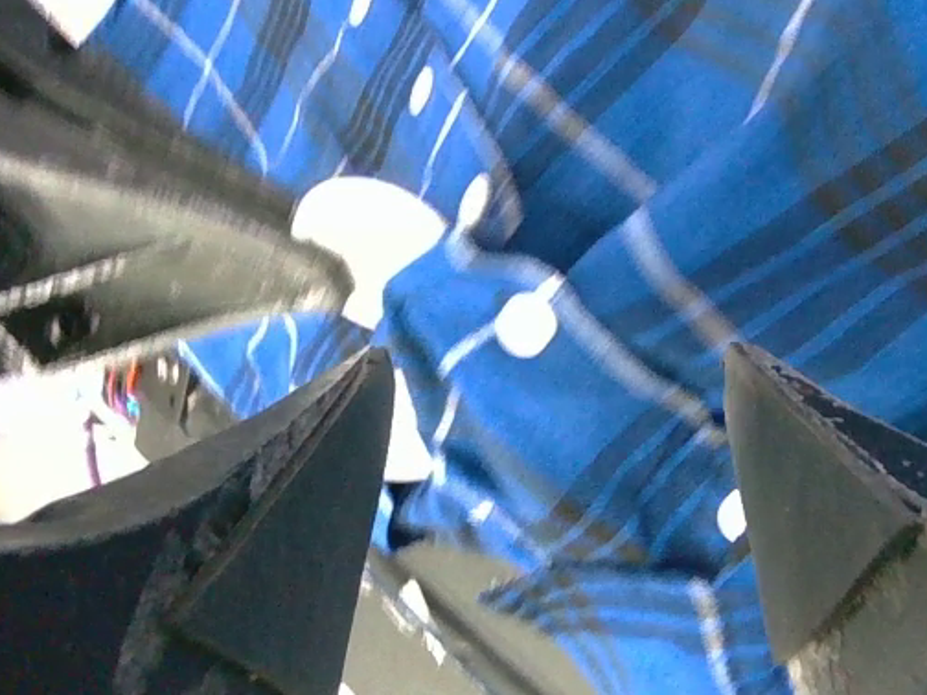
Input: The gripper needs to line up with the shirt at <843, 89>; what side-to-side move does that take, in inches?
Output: 2.8 in to the right to line up with the shirt at <843, 89>.
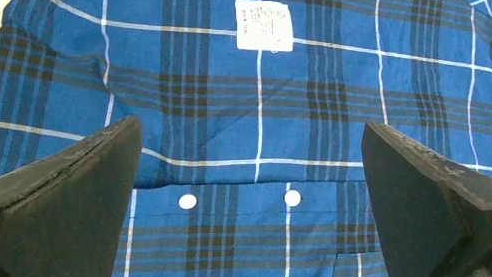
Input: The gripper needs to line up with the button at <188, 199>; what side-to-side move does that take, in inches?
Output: 2.0 in to the left to line up with the button at <188, 199>.
